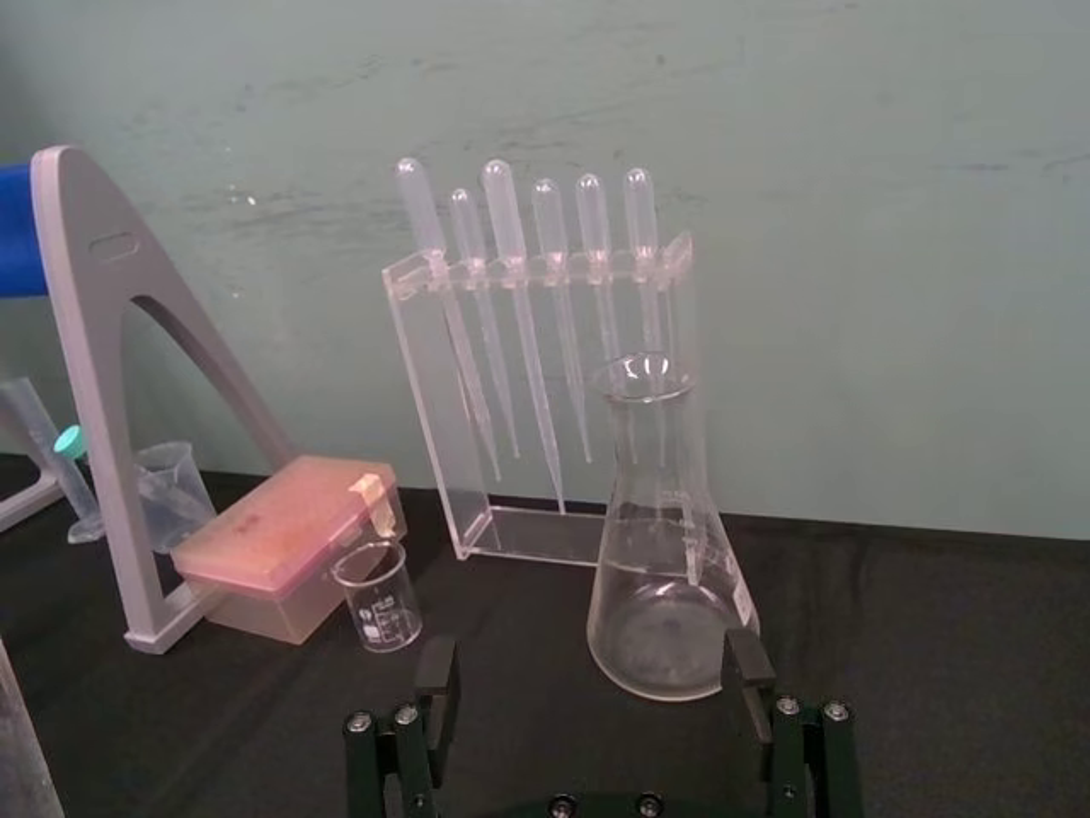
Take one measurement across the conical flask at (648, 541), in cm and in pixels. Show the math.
Physical size ≈ 15.9 cm
Endpoints: (603, 369), (691, 699)
Size in the image = sqrt((691 - 603)^2 + (699 - 369)^2) = 342 px
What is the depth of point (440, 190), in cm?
68.7
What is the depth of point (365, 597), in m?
0.353
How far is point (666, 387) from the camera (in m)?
0.273
